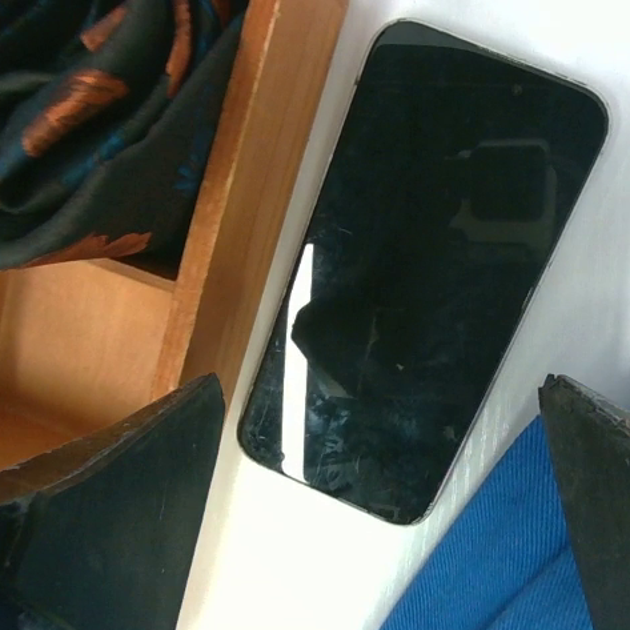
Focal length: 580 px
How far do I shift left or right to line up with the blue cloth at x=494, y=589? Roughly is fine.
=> 35 millimetres right
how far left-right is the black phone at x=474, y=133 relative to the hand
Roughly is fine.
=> 26 millimetres right
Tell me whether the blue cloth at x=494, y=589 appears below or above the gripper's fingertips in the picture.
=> below
